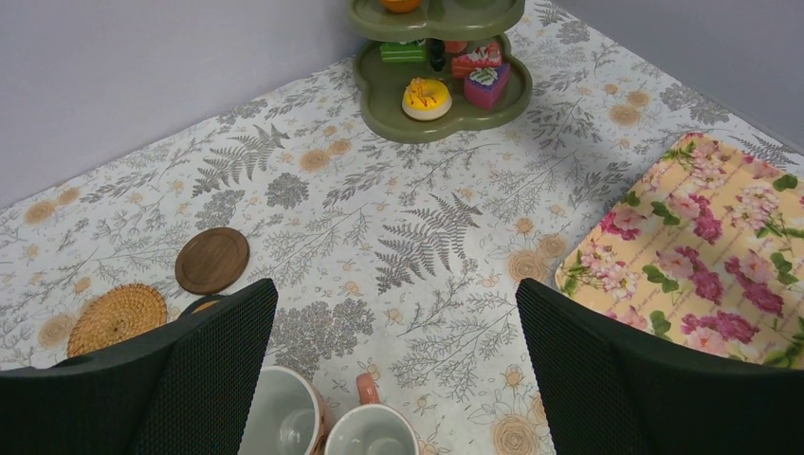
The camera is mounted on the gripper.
- How far is it from the fingertips to the rose-print tray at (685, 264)? Measure in mm.
- Approximately 408 mm.
- how far is the floral cloth at (400, 231) away from the gripper tips
Measure in mm.
- Distance is 338 mm.
